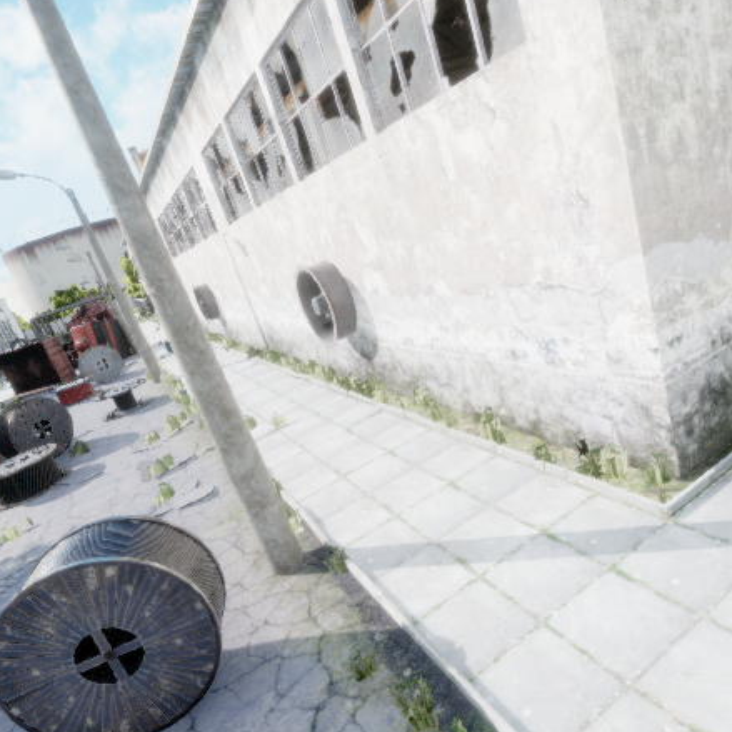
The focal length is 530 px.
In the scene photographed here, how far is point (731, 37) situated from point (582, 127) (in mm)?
2115

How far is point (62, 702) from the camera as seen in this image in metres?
5.25

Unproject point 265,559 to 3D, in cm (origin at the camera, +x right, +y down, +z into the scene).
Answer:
(-139, 271, 745)

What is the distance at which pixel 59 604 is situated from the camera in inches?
198

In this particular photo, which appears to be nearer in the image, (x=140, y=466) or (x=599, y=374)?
(x=599, y=374)

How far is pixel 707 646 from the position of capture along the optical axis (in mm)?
4360

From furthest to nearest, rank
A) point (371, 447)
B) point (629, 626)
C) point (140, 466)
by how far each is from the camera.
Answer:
point (140, 466)
point (371, 447)
point (629, 626)

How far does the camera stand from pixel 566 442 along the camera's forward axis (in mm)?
8077

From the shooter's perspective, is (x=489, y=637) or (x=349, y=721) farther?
(x=489, y=637)

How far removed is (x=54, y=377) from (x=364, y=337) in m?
32.1

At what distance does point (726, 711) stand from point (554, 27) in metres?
6.40

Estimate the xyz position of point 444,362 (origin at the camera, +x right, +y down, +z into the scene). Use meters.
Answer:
(1.54, -0.05, 10.36)

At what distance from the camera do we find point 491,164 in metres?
7.15

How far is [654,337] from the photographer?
235 inches

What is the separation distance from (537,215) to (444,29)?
19209 mm

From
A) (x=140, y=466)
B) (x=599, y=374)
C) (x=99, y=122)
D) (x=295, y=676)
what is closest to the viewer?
(x=295, y=676)

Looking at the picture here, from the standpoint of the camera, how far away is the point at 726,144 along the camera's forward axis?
6.10 m

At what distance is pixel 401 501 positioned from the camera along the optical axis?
8223 mm

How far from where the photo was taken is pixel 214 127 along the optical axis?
17.0m

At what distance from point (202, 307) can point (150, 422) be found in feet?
41.5

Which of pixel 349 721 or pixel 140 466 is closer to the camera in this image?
pixel 349 721

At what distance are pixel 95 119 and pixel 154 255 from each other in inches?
59.7

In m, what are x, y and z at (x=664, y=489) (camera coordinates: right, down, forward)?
(3.69, 1.53, 6.42)
